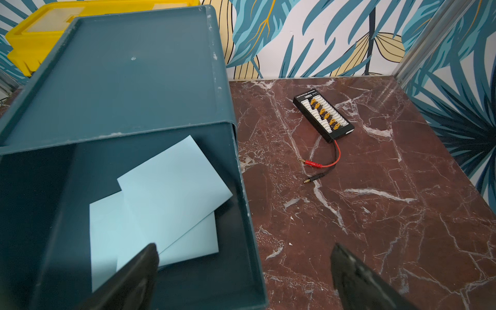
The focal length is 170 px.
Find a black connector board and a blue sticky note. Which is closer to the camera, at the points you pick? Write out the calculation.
Black connector board: at (331, 124), depth ≈ 40.5 cm
Blue sticky note: at (174, 188), depth ≈ 16.7 cm
Compare the depths: 16.7 < 40.5
Answer: blue sticky note
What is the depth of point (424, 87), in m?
0.48
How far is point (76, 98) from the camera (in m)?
0.15
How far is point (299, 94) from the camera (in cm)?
45.3
